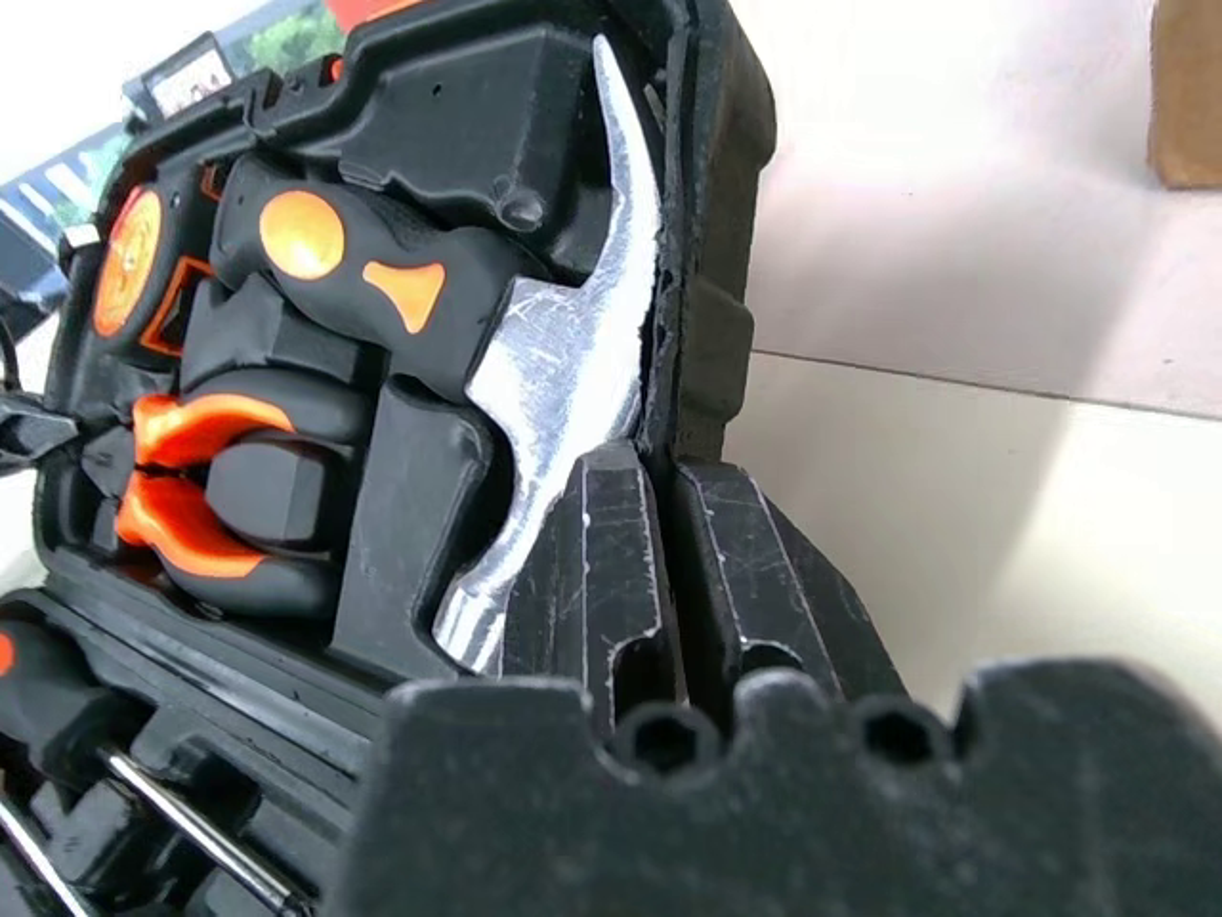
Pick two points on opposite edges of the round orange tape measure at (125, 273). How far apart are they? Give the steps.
Actual span ≈ 4.5 cm
Endpoints: (110, 335), (147, 189)
Span in the image = √((147 - 110)² + (335 - 189)²) = 151 px
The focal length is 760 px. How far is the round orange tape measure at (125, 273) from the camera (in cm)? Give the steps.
Depth = focal length × actual span / span in the image = 760 × 4.5 / 151 = 22.6 cm
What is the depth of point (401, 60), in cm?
14.9
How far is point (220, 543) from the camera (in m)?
0.170
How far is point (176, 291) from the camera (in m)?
0.211
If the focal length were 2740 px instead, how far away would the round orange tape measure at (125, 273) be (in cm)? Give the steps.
Depth = focal length × actual span / span in the image = 2740 × 4.5 / 151 = 81.7 cm
